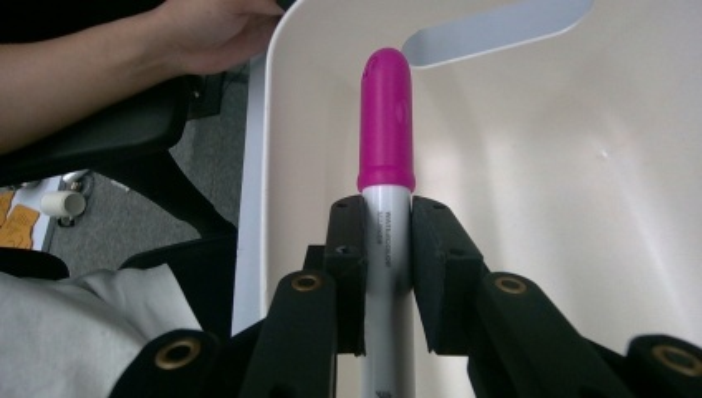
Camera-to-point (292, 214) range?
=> 121 mm
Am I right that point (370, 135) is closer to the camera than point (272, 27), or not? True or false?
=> True
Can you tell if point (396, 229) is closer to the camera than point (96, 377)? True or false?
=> True
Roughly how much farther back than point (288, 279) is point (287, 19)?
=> 59 mm
